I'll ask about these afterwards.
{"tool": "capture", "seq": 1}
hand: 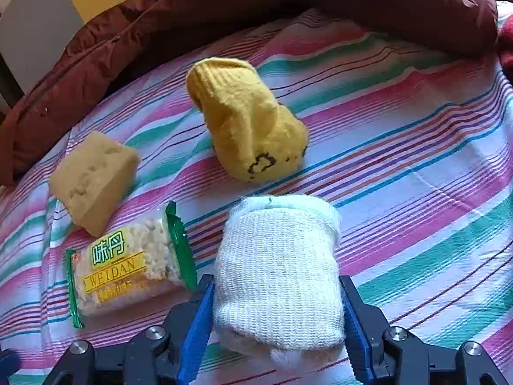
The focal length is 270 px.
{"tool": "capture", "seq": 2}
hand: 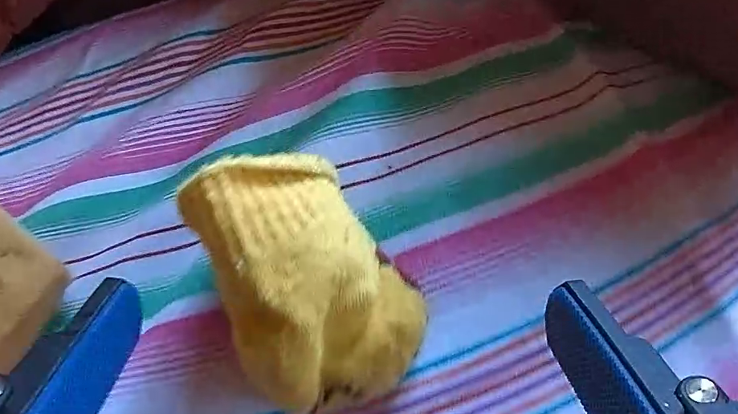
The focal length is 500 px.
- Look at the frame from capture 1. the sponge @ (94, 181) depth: 16cm.
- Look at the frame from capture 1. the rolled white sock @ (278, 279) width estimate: 5cm.
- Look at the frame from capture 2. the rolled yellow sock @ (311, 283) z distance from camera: 11cm.
